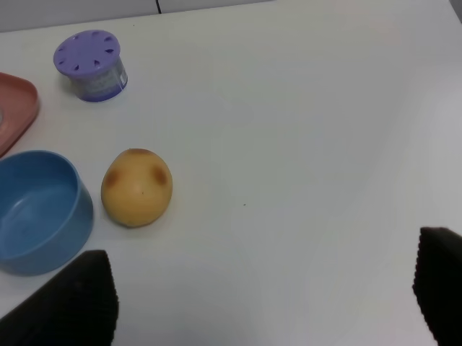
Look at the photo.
Of the yellow-orange fruit at pixel (138, 187) and the purple-lidded container at pixel (90, 64), which one is farther from the camera?
The more distant is the purple-lidded container.

Please work out how wide the purple-lidded container at pixel (90, 64) is. I need it in cm. A rough figure will do.
Somewhere near 7 centimeters.

Camera-to-blue bowl at pixel (35, 212) range in cm? A rough figure will do.
Its depth is about 45 centimeters.

I'd like to know the width of the yellow-orange fruit at pixel (138, 187). I need it in cm. A rough figure will do.
roughly 6 centimeters

